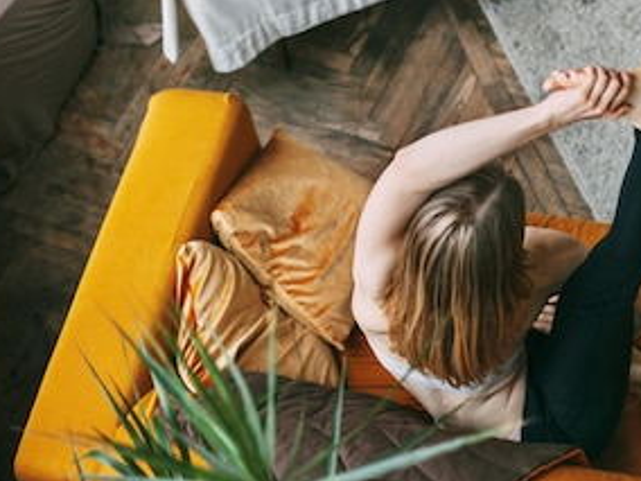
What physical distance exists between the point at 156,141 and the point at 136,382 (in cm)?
43

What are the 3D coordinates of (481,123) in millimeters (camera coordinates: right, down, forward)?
(208, -152, 1829)

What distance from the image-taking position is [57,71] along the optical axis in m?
3.19

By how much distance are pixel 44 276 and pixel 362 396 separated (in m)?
1.17

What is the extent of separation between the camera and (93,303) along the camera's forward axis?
2252 mm

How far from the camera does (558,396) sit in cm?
207

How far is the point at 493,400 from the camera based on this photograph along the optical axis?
212cm

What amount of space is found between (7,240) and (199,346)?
1.71m

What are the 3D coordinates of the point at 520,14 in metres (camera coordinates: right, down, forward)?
(0.45, -0.51, 3.19)

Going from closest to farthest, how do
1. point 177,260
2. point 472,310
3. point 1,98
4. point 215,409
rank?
point 215,409
point 472,310
point 177,260
point 1,98

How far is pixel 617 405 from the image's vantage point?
6.99 ft

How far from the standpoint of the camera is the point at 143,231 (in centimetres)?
229

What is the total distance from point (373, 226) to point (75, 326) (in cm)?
55

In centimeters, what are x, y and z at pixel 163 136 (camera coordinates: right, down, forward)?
(-26, -17, 238)

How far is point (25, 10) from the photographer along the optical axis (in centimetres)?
304

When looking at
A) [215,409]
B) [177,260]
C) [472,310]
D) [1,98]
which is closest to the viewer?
[215,409]

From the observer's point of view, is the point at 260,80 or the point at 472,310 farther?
the point at 260,80

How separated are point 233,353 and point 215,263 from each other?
153 millimetres

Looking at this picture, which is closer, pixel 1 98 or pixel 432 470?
pixel 432 470

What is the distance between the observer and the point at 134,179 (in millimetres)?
2353

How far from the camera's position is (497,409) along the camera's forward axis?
2127 mm

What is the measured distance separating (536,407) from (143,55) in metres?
1.56
